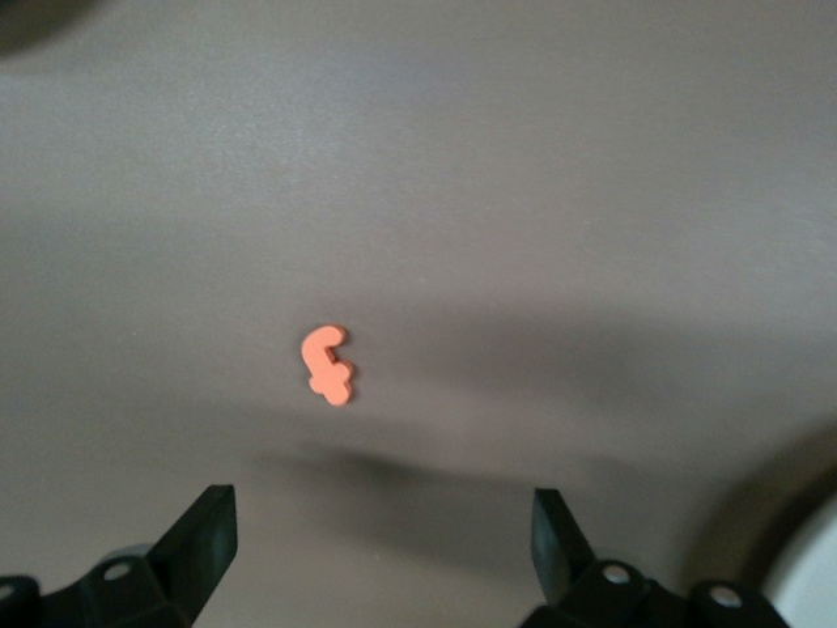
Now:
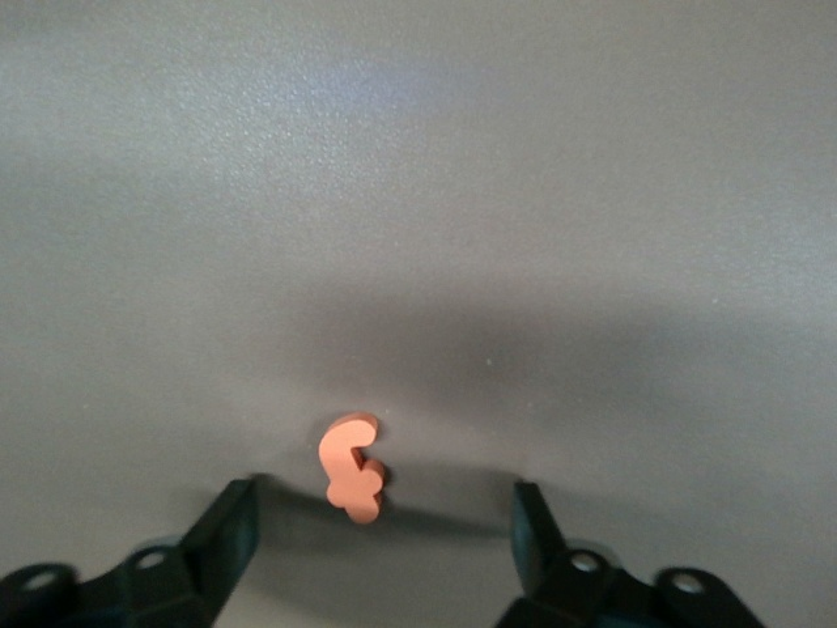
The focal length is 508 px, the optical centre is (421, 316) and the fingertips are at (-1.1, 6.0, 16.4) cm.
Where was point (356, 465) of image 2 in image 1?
[330, 361]
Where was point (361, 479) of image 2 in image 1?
[334, 371]
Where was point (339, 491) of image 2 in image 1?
[318, 381]
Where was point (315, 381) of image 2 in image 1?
[297, 303]
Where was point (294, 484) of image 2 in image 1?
[286, 381]
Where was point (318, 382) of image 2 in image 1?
[299, 304]
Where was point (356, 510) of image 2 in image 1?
[331, 395]
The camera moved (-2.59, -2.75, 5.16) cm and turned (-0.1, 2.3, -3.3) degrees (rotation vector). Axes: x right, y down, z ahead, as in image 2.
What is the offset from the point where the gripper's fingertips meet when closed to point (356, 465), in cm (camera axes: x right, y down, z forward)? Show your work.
Match in image 1: (330, 361)
Lens distortion: small
With the camera's turn undone = (330, 361) rotated by (0.1, -2.3, 3.3) degrees = (306, 355)
Disparity in y = 355 - 465 = -110 px
Pixels from centre = 355 - 316 = 39 px
Depth = (focal length * move down - pixels from centre * move ahead) / disparity = (508 * (-2.75) - 39 * 5.16) / (-110) = (-1397 - 201.24) / (-110) = -1598.24 / (-110) = 14.5 cm
Right of the camera = (x - centre x) * depth / focal length = (356 - 421) * 14.5 / 508 = -1.9 cm
Down from the camera = (y - centre y) * depth / focal length = (465 - 316) * 14.5 / 508 = 4.3 cm
From the fingertips = (right, down, depth) - fingertips = (-1.9, 4.3, 14.5) - (-1.1, 6.0, 16.4) = (-0.8, -1.7, -1.9) cm
Between the fingers? no
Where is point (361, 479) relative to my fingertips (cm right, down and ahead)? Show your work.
Match in image 1: (334, 371)
Lens distortion: small
With the camera's turn undone = (334, 371) rotated by (0.1, -2.3, 3.3) degrees = (310, 365)
Disparity in y = 365 - 479 = -114 px
Pixels from centre = 365 - 316 = 49 px
Depth = (focal length * move down - pixels from centre * move ahead) / disparity = (508 * (-2.75) - 49 * 5.16) / (-114) = (-1397 - 252.84) / (-114) = -1649.84 / (-114) = 14.5 cm
Right of the camera = (x - centre x) * depth / focal length = (361 - 421) * 14.5 / 508 = -1.7 cm
Down from the camera = (y - centre y) * depth / focal length = (479 - 316) * 14.5 / 508 = 4.7 cm
From the fingertips = (right, down, depth) - fingertips = (-1.7, 4.7, 14.5) - (-1.1, 6.0, 16.4) = (-0.6, -1.3, -1.9) cm
Between the fingers? maybe
